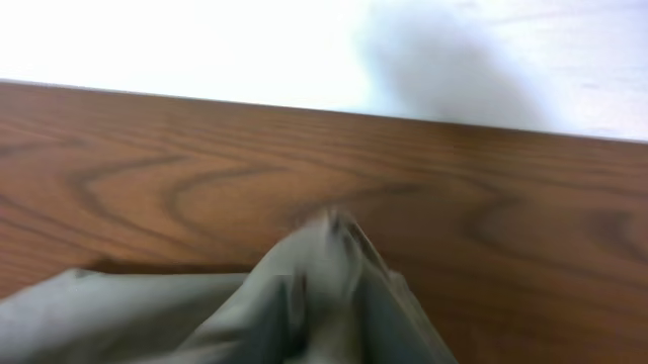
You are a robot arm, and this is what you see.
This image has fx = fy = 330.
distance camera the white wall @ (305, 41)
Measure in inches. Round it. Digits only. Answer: 9
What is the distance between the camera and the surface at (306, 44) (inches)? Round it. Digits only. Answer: 9
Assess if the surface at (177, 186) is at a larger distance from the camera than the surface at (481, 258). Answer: Yes
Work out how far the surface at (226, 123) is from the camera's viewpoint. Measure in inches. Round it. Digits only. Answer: 12
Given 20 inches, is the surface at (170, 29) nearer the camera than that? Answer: Yes
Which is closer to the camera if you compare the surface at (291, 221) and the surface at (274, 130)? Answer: surface at (291, 221)
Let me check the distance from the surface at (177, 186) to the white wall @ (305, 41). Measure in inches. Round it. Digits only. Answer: 6
